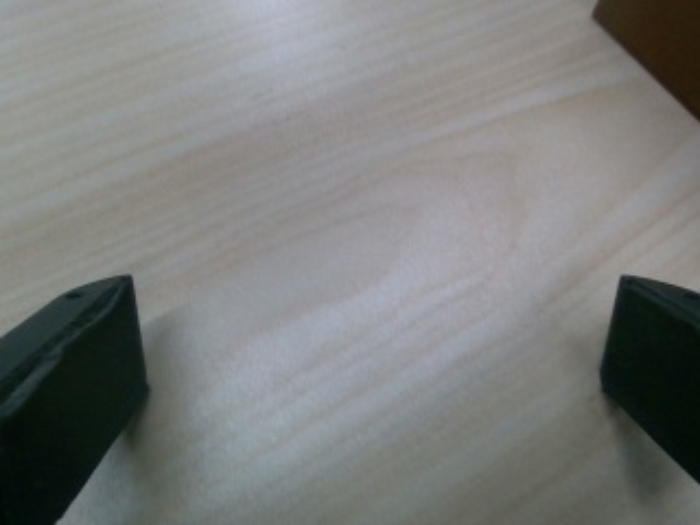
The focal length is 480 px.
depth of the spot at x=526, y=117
5.1 inches
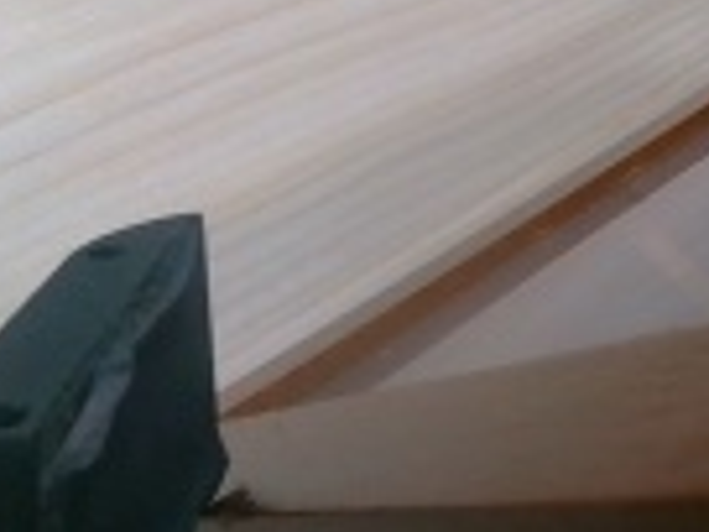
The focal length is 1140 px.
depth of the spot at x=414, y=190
11.4 inches
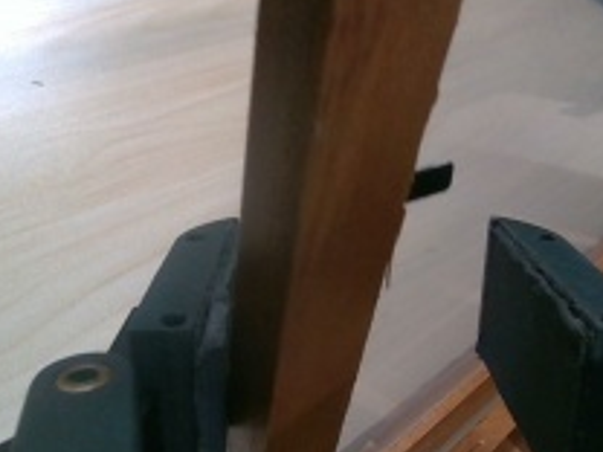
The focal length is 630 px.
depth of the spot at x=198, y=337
2.9 inches
